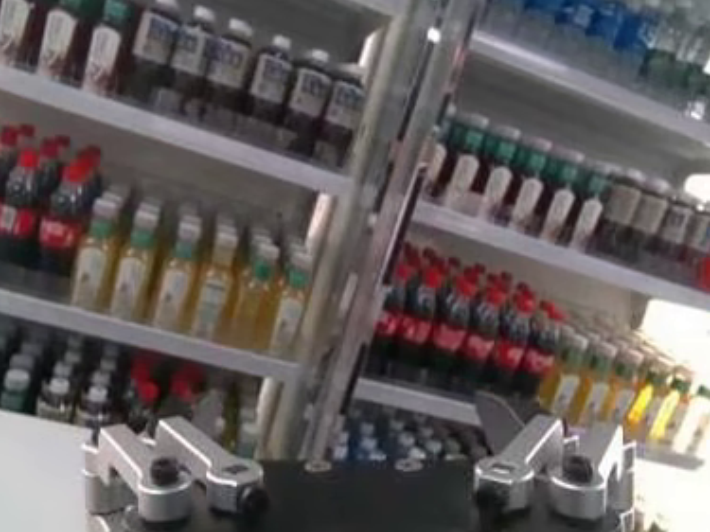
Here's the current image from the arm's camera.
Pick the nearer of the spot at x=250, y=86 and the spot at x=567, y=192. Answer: The spot at x=250, y=86 is closer.
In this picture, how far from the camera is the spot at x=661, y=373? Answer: It's 4.6 ft away.
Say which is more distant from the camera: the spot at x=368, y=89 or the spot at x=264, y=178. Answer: the spot at x=264, y=178
